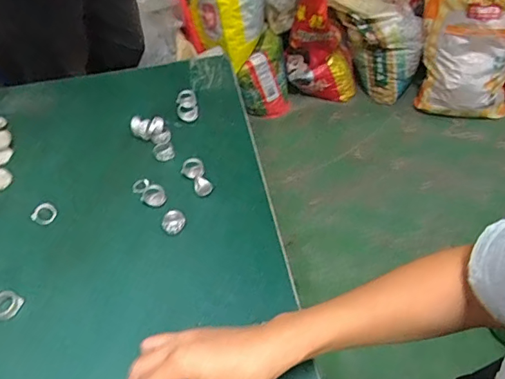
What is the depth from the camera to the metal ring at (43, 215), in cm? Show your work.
Edges: (52, 204), (37, 224)
Real size across the view ≈ 2.9 cm
Apparent size = √((52 − 37)² + (224 − 204)²) = 25 px
Focal length ≈ 460 px
Distance = focal length × real size / apparent size = 460 × 2.9 / 25 = 53.4 cm
